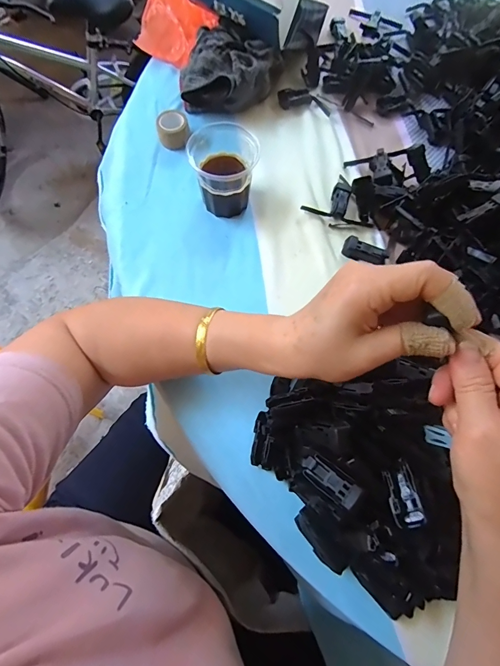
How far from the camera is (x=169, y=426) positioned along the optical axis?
41.5 centimetres

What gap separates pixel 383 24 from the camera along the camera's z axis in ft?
1.867

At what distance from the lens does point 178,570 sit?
0.988 ft

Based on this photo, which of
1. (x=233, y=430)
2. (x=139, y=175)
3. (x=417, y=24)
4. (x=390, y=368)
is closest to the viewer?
(x=390, y=368)

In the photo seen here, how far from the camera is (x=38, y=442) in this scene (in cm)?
23.6

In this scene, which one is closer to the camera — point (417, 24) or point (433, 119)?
point (433, 119)

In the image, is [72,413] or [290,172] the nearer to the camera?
[72,413]

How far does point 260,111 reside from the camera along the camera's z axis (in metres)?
0.483

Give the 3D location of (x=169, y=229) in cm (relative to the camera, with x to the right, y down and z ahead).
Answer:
(-8.9, -11.5, 40.5)

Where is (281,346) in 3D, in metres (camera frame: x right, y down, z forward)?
(0.020, 0.009, 0.234)

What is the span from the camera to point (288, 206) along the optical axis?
42.4 centimetres

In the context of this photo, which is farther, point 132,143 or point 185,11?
point 185,11

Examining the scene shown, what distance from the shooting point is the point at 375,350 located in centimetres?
21.4

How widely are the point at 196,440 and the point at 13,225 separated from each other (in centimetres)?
150.4

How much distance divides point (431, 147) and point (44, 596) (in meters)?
0.586

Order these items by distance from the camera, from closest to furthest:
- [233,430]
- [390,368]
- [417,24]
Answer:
1. [390,368]
2. [233,430]
3. [417,24]

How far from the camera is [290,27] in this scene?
0.436 meters

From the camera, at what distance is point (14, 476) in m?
0.212

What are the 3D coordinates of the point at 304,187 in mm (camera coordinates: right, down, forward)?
(65, -174, 439)

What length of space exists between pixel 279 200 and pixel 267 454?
0.285 metres

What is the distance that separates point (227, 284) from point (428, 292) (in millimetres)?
221

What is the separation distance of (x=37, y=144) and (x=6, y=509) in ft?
5.898

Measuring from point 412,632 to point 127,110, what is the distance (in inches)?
24.51
